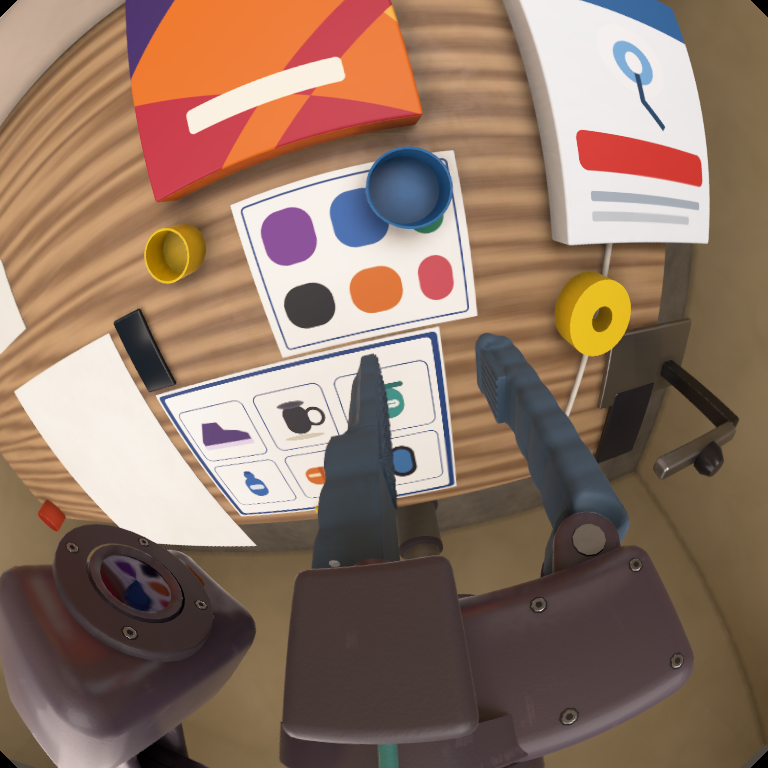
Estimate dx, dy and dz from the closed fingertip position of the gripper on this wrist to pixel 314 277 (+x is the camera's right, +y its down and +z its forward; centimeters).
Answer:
(-9.3, -13.9, 20.6)

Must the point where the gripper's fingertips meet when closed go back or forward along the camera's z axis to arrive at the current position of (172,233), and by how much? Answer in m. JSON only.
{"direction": "forward", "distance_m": 0.146}

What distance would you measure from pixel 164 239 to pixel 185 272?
83 mm

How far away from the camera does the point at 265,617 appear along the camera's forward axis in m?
1.668

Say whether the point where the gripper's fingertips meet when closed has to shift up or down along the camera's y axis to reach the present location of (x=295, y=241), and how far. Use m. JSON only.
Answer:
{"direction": "up", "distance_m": 0.182}

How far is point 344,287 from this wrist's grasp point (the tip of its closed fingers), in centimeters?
25.6

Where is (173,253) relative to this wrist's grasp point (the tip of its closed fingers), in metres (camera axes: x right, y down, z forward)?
(-0.303, -0.184, 0.162)

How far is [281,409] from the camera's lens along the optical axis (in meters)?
0.521

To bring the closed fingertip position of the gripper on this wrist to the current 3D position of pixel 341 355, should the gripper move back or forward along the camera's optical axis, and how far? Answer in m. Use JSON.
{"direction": "forward", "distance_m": 0.271}

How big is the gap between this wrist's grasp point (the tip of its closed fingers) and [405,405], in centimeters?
33.1

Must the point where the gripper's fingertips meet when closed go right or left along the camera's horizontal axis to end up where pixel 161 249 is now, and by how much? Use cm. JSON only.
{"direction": "left", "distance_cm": 32.0}

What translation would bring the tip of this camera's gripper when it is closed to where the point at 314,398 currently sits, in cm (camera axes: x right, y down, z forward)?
(-11.3, 2.8, 30.9)

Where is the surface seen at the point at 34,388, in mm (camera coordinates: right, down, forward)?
(-879, 11, 456)

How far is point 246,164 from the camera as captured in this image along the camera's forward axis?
0.299m

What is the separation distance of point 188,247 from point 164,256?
3.34 inches

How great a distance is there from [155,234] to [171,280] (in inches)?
2.70

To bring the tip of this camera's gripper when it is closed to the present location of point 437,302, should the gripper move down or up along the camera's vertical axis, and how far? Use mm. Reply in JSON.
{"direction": "up", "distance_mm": 111}

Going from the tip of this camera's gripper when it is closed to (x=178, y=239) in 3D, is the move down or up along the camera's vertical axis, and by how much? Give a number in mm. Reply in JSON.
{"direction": "up", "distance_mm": 200}

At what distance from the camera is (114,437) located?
542 mm

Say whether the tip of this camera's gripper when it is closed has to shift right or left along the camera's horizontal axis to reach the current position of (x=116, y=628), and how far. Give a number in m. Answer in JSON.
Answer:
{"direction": "left", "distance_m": 0.048}
